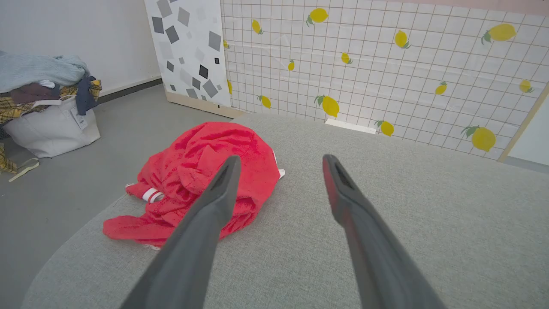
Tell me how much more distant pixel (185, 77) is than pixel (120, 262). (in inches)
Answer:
42.0 inches.
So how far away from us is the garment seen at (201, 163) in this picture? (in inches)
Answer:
9.9 inches.
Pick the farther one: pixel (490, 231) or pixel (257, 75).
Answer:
Pixel (257, 75).
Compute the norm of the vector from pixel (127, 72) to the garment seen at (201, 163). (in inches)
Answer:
68.1 inches.
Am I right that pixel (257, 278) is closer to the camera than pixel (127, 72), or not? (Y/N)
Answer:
Y.
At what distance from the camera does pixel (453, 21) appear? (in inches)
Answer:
25.4 inches.
